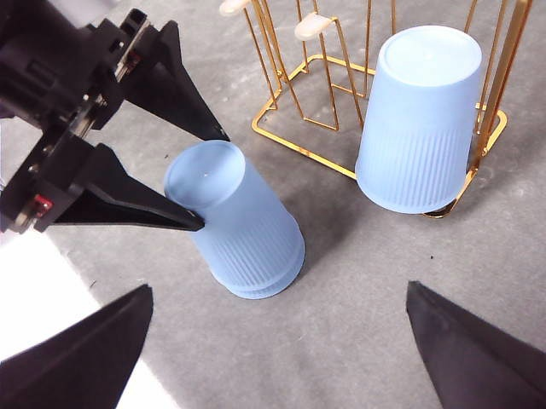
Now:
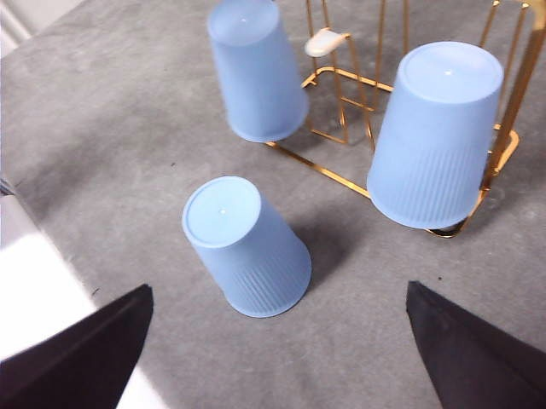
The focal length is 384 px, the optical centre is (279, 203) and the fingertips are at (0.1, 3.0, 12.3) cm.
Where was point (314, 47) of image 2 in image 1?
[302, 31]
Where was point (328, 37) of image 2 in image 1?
[315, 20]
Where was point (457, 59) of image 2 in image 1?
[438, 42]
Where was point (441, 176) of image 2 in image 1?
[426, 160]
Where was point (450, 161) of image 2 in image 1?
[433, 144]
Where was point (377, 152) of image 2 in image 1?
[363, 138]
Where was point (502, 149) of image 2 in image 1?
[489, 129]
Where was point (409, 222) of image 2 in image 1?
[399, 207]
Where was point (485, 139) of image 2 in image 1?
[466, 121]
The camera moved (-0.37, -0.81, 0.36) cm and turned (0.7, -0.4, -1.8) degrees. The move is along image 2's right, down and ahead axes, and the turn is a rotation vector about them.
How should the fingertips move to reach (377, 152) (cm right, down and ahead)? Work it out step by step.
Match in image 1: (363, 138)
Lens distortion: small, but the shift is too small to rely on once the turn is undone
Depth by eye ≈ 26.5 cm
Right of the camera = (x − centre x) × depth / focal length = (377 − 279) × 26.5 / 384 = 6.8 cm
Down from the camera = (y − centre y) × depth / focal length = (152 − 203) × 26.5 / 384 = -3.5 cm
Offset = (right, down, depth) − fingertips = (6.8, -3.5, 26.5) − (0.1, 3.0, 12.3) = (6.7, -6.5, 14.2) cm
Between the fingers? no
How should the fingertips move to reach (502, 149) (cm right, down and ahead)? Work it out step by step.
Match in image 1: (489, 129)
Lens distortion: small
Without the rotation = (489, 129) rotated by (-0.7, 0.4, 1.8) degrees = (494, 140)
Shift in y = 140 − 149 = -9 px, too small to triangulate
Depth by eye ≈ 28.9 cm
Right of the camera ≈ 16.6 cm
Down from the camera ≈ -4.0 cm
Offset = (right, down, depth) − fingertips = (16.6, -4.0, 28.9) − (0.1, 3.0, 12.3) = (16.5, -7.0, 16.6) cm
Between the fingers? no
